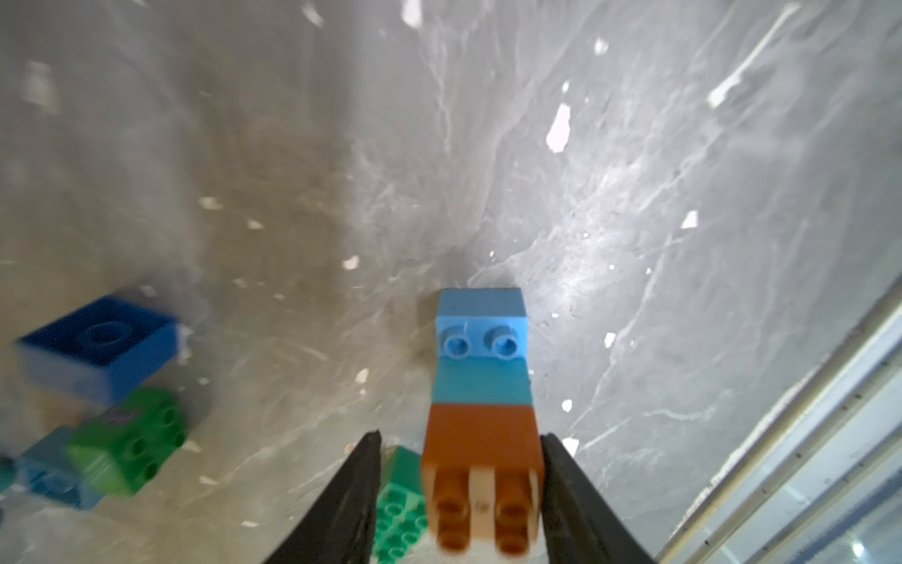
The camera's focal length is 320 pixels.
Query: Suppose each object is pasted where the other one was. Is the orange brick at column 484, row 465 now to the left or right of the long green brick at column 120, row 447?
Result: left
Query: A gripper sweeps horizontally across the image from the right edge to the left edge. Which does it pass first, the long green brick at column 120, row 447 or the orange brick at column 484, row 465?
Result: the orange brick
